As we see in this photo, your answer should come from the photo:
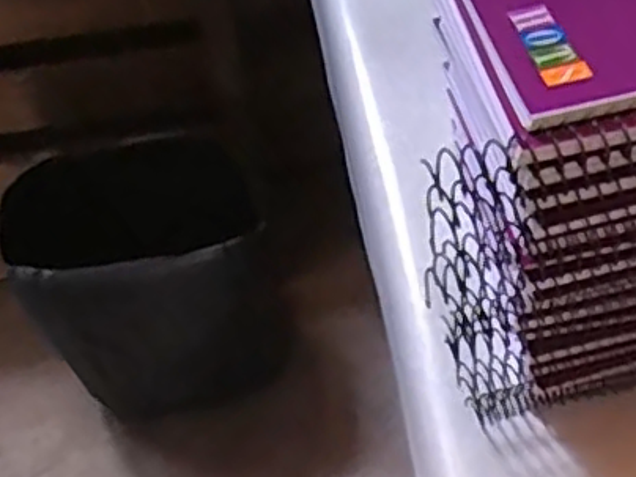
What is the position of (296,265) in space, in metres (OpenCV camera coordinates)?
(-0.027, 0.035, 1.157)

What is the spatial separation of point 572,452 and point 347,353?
84.0 centimetres

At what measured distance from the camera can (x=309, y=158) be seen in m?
1.140

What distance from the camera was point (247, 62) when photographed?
1260 mm

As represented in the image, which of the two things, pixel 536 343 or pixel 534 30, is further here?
pixel 536 343

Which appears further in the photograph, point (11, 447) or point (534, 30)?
point (11, 447)

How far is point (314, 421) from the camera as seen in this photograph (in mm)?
1204

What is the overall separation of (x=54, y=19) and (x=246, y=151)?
0.946 feet

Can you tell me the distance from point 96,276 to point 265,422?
33.7 centimetres

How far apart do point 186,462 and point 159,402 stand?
9.1 centimetres

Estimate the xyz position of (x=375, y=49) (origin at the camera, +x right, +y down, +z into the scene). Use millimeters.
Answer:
(33, -110, 508)

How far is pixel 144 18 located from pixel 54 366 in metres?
0.481

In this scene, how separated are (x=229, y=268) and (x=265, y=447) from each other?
0.258m

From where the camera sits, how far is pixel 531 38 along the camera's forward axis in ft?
0.771

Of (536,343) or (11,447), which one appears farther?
(11,447)

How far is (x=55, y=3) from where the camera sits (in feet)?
3.584

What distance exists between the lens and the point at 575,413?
1.215ft

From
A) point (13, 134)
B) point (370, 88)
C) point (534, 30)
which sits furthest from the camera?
point (13, 134)

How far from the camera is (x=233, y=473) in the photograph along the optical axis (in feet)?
3.951

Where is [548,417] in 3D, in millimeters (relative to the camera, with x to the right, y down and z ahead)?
(99, 77, 369)

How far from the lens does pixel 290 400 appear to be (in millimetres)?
1204

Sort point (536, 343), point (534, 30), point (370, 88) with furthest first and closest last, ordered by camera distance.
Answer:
point (370, 88) → point (536, 343) → point (534, 30)

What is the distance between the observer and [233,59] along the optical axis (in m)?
1.259
